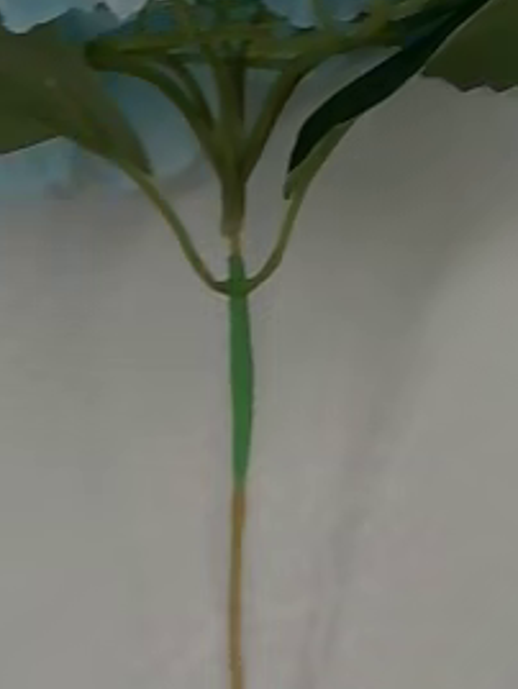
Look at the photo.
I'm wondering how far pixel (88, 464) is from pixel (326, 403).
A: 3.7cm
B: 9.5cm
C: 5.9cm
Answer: C
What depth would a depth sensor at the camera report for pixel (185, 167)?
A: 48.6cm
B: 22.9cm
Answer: B
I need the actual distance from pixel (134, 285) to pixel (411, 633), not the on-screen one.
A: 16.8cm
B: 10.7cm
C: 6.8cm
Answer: B
